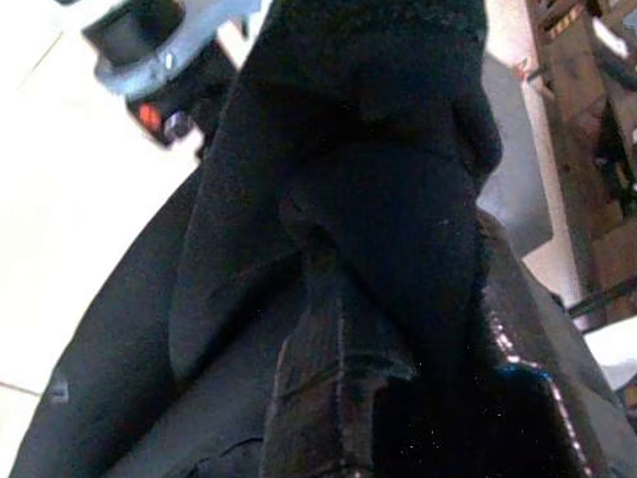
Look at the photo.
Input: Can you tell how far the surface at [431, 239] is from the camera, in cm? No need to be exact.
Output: 6 cm.
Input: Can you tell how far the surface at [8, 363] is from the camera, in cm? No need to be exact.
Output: 75 cm.
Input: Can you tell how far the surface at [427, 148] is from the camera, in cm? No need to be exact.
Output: 7 cm.
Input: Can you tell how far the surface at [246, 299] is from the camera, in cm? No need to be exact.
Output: 12 cm.
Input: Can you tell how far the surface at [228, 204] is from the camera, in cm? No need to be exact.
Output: 9 cm.
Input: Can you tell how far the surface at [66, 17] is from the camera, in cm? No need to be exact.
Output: 24 cm.
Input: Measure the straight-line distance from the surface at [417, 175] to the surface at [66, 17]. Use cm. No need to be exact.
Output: 23 cm.
